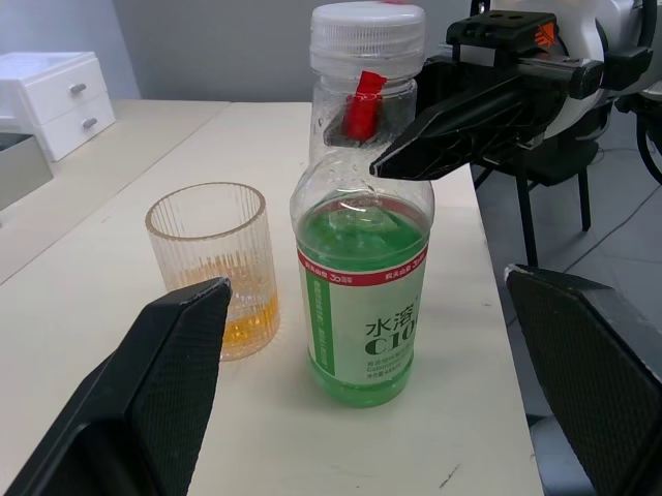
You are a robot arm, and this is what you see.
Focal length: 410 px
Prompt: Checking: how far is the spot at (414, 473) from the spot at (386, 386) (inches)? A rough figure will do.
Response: 2 in

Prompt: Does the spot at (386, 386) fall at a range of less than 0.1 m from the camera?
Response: Nope

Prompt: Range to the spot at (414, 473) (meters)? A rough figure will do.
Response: 0.20 m

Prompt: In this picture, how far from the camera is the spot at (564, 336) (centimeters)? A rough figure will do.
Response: 8 cm

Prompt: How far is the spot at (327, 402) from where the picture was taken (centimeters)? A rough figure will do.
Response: 24 cm

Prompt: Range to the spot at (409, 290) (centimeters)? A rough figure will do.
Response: 19 cm

